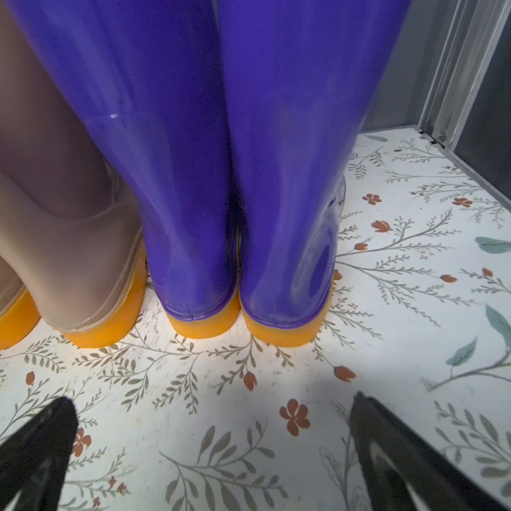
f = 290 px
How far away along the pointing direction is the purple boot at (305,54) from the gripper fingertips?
Around 2.8 cm forward.

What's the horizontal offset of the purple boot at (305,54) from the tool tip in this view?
It's 2.3 cm to the right.

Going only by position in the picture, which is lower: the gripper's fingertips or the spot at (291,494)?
In the picture, the spot at (291,494) appears lower than the gripper's fingertips.

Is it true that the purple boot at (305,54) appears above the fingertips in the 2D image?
Yes.

